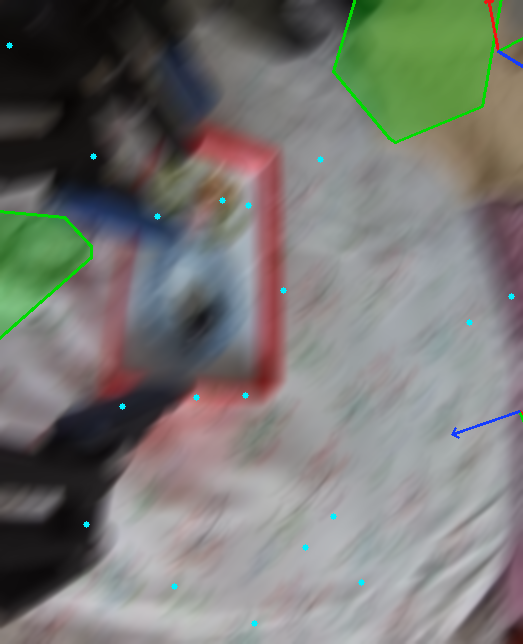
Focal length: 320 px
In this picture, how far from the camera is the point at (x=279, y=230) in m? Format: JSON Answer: {"value_m": 0.279}
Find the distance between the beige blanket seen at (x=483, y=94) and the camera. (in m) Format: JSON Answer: {"value_m": 0.450}
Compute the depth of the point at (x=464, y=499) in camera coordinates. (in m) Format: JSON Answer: {"value_m": 0.254}
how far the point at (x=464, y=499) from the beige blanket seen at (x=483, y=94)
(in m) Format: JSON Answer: {"value_m": 0.785}
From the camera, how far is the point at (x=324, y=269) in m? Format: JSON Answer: {"value_m": 0.287}
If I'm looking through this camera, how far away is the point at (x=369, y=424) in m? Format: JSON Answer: {"value_m": 0.260}
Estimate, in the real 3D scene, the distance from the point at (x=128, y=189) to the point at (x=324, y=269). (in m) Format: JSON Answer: {"value_m": 0.229}
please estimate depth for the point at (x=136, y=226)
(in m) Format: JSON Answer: {"value_m": 0.093}
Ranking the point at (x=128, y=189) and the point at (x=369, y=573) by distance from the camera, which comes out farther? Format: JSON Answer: {"value": "point at (x=369, y=573)"}
